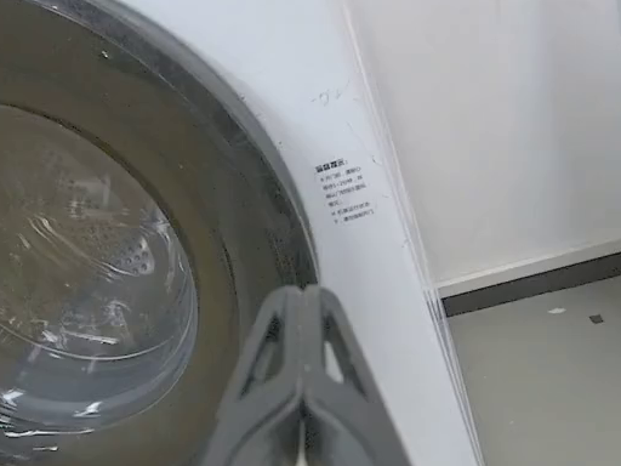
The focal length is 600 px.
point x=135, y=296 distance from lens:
52.9 cm
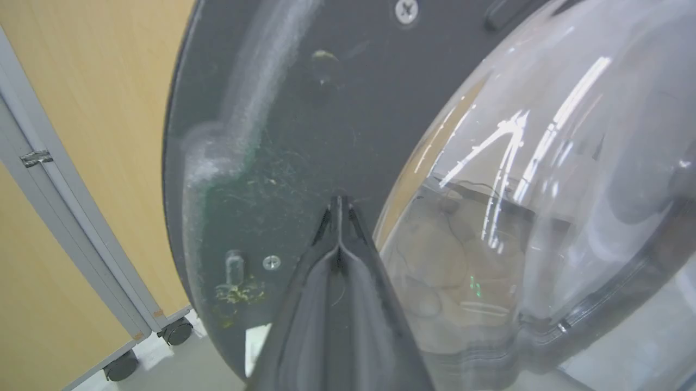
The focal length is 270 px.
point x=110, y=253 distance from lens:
35.9 cm
